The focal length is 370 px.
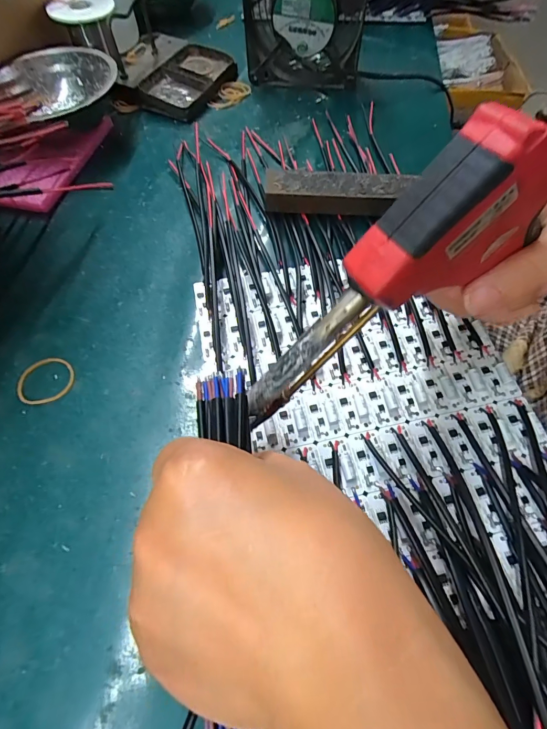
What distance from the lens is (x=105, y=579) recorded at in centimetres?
19.5

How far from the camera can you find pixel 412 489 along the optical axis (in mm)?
211

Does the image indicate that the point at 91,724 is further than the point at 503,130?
Yes

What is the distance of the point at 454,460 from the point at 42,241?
35.9 centimetres

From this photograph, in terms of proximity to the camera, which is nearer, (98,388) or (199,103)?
(98,388)

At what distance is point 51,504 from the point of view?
212 millimetres

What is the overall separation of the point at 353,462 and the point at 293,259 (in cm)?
16.3

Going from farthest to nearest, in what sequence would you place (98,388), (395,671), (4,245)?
(4,245)
(98,388)
(395,671)

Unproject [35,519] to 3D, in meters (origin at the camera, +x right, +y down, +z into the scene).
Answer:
(-0.132, 0.086, 0.209)

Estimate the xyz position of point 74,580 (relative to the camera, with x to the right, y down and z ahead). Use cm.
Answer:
(-10.3, 11.2, 19.5)

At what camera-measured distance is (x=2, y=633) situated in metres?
0.18

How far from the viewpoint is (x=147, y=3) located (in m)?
0.49

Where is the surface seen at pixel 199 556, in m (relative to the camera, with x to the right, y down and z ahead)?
(-0.023, 0.059, 0.114)

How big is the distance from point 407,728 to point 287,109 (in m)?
0.48

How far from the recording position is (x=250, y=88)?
0.41m

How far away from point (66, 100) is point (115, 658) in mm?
482

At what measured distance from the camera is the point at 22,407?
0.788ft

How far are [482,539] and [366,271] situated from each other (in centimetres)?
15.8

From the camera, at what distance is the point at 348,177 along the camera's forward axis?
0.989 feet

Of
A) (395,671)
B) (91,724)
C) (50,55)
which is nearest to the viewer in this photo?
(395,671)

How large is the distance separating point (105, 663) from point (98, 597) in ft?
0.09

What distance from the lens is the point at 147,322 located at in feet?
0.89

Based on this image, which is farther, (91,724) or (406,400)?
(406,400)
